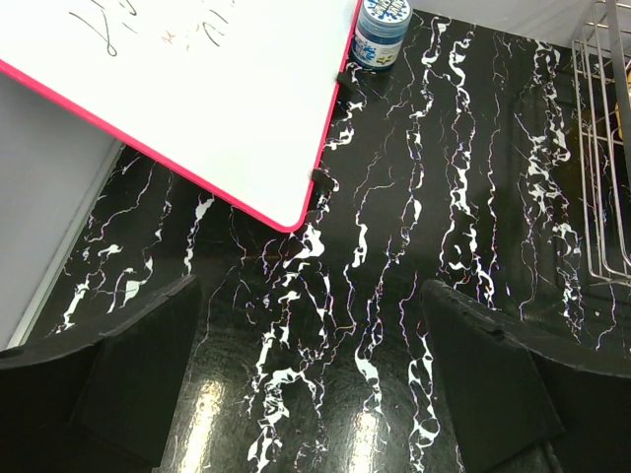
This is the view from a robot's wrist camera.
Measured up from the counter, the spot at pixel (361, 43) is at 2.9 centimetres.
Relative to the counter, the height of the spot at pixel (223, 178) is 8.8 centimetres.
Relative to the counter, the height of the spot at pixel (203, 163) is 10.1 centimetres.
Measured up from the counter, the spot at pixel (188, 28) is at 13.6 centimetres.
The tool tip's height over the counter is 24.2 centimetres.
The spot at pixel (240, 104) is 9.2 centimetres above the counter.
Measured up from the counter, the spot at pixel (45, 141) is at 6.1 centimetres.
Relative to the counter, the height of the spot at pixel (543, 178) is 0.0 centimetres.
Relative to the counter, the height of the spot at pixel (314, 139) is 3.3 centimetres.
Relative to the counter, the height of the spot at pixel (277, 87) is 7.3 centimetres.
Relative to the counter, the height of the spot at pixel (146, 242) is 0.0 centimetres.
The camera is 38.7 centimetres above the counter.
